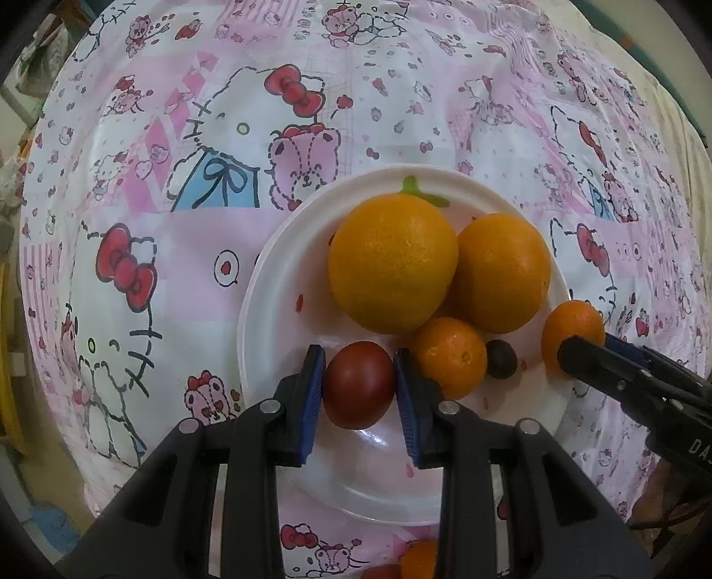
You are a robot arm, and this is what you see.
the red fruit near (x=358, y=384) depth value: 10.1cm
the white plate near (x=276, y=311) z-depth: 12.1cm
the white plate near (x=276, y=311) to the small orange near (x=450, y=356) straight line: 8.1cm
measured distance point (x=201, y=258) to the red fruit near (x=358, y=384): 9.9cm
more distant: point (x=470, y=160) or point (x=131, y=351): point (x=470, y=160)
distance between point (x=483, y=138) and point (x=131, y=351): 26.5cm
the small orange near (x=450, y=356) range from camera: 11.5cm
